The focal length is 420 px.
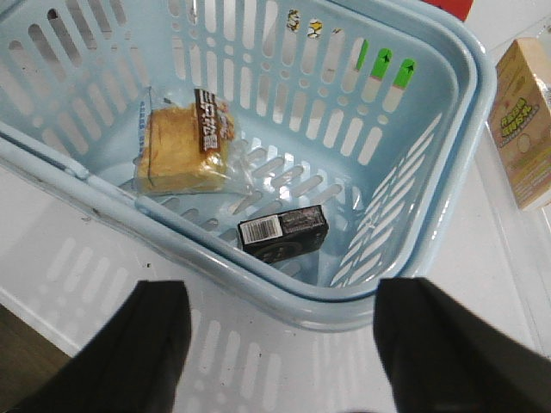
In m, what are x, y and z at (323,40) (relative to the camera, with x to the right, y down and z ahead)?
(0.039, -0.121, 0.329)

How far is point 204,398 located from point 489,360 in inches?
12.02

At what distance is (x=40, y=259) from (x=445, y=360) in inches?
15.03

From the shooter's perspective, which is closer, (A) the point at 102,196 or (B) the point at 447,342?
(B) the point at 447,342

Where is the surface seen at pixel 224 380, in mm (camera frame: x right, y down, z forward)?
(-39, 148, 342)

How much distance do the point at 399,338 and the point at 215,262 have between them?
0.379 feet

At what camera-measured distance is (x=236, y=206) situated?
16.04 inches

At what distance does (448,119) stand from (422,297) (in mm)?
184

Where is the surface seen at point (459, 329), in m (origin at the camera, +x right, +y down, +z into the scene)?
(0.037, 0.027, 0.085)

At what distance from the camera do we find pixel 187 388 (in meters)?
0.338

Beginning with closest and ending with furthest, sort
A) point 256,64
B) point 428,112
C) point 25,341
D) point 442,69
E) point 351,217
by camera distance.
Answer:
point 442,69 < point 428,112 < point 256,64 < point 351,217 < point 25,341

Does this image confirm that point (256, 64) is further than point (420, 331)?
Yes

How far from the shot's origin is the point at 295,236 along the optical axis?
340 millimetres

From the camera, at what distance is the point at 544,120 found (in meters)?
0.391

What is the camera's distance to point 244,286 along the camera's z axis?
0.194 metres

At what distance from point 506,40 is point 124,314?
1.867 ft

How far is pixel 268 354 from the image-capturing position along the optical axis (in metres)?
0.354

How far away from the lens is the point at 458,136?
0.796 ft

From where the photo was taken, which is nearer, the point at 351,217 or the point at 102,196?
the point at 102,196

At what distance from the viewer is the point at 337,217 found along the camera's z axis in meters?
0.410

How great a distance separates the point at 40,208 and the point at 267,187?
0.214 metres

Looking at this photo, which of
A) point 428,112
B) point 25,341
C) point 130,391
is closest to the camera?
point 130,391

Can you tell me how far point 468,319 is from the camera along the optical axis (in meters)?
0.088
